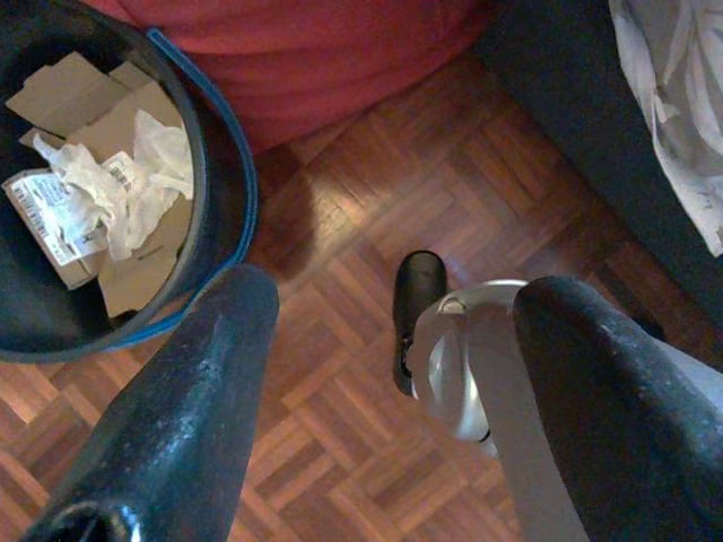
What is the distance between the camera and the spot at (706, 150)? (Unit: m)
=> 0.352
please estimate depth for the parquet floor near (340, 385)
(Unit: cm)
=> 64.0
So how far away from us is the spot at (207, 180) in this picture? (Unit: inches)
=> 14.0
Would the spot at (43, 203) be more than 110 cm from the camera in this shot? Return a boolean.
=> false
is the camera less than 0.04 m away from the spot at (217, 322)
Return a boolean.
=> false
